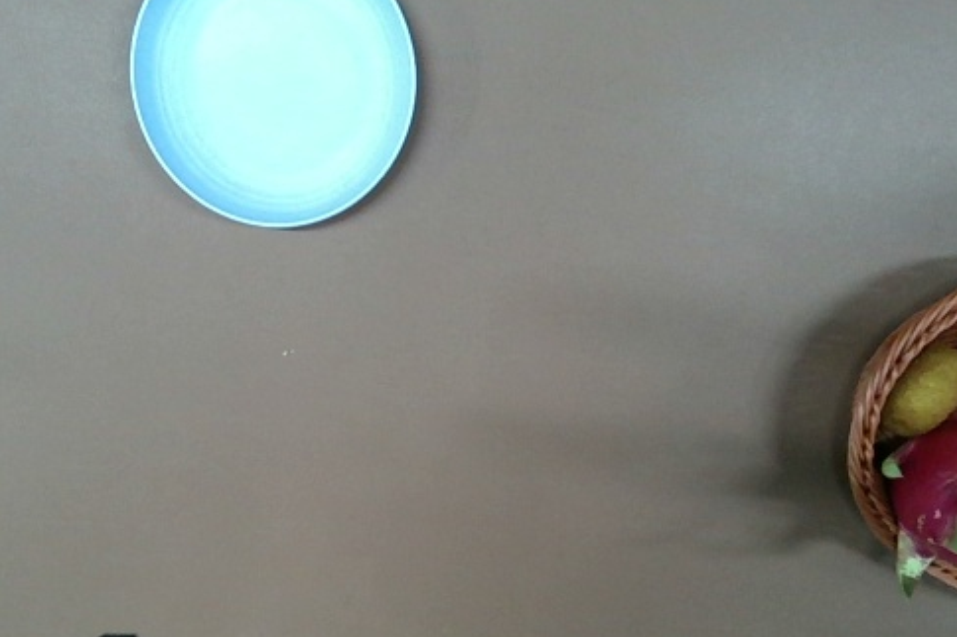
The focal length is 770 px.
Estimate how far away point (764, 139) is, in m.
0.549
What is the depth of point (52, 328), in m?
0.597
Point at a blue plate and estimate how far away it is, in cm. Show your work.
Pixel: (273, 73)
Endpoints: (131, 73), (417, 73)
Size in the image = 417 − 131 = 286 px
Actual size ≈ 19.7 cm
Distance from the camera = focal length × actual size ÷ size in the image = 770 × 19.7 ÷ 286 = 53.0 cm
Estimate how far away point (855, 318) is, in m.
0.586
